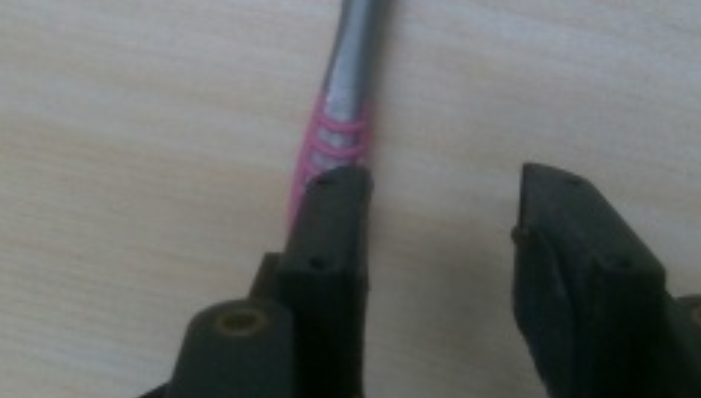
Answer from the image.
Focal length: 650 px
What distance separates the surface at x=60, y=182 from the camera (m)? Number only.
0.143

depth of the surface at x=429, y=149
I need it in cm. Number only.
12.8

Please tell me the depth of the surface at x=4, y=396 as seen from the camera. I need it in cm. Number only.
14.9

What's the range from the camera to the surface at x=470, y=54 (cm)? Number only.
12.5

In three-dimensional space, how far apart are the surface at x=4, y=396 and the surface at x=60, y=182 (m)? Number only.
0.050

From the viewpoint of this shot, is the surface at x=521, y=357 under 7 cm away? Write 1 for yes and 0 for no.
0

